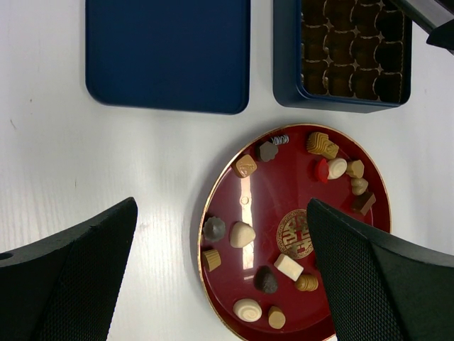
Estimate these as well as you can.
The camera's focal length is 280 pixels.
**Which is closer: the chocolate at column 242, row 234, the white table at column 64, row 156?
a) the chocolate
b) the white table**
b) the white table

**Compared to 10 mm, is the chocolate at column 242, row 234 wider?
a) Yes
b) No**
a) Yes

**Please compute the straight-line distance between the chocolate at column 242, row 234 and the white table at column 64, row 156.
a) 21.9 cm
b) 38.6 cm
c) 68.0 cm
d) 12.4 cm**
a) 21.9 cm

